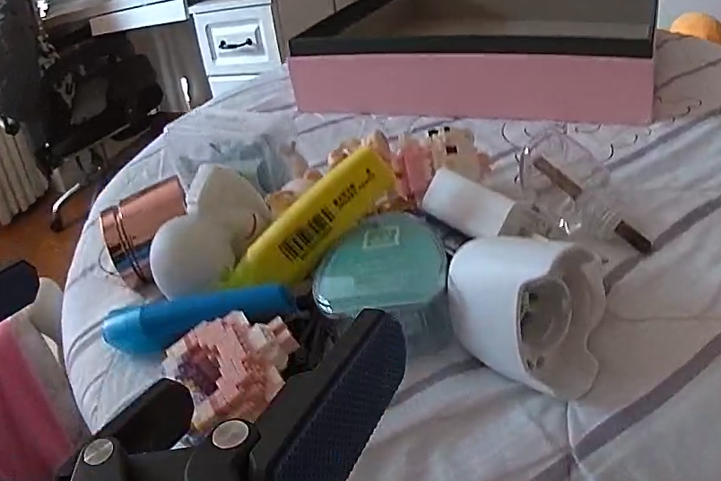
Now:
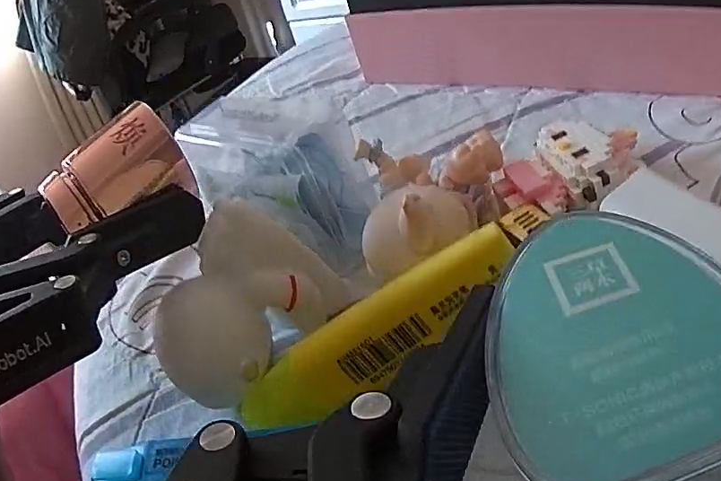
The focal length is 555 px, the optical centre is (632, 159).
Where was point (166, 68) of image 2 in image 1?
[88, 112]
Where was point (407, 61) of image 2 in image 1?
[332, 95]
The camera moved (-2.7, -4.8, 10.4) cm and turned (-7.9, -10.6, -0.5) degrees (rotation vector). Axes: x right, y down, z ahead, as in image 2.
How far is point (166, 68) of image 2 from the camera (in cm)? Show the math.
Same point in image 1: (88, 112)
Lens distortion: too large to triangulate
Depth ≈ 125.7 cm
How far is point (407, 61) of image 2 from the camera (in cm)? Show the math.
Same point in image 1: (332, 95)
Lens distortion: too large to triangulate
Depth ≈ 29.7 cm
